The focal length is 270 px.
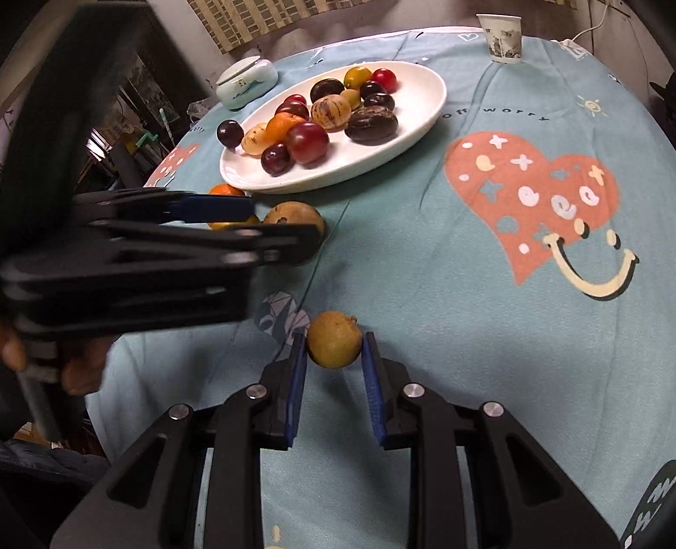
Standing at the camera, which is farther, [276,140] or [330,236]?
[276,140]

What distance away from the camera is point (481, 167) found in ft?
0.547

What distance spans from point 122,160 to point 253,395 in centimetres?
226.2

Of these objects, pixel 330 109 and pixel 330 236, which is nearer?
pixel 330 236

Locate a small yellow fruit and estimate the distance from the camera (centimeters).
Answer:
[335, 338], 11.4 centimeters

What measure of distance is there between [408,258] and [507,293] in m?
0.064

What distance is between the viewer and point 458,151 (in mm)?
181

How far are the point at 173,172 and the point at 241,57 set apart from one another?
1135 mm

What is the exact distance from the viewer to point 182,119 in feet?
4.018

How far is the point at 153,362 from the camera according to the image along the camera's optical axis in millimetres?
195

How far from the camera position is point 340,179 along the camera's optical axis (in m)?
0.186

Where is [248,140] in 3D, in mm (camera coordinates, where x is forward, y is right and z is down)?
(248, -96, -145)

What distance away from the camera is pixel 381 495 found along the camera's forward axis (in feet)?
0.326

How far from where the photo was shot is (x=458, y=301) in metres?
0.137

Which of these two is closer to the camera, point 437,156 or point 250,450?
point 250,450

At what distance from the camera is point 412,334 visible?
0.138m

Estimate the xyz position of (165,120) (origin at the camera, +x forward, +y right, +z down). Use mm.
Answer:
(1224, -1112, -996)

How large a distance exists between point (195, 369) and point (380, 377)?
159 mm
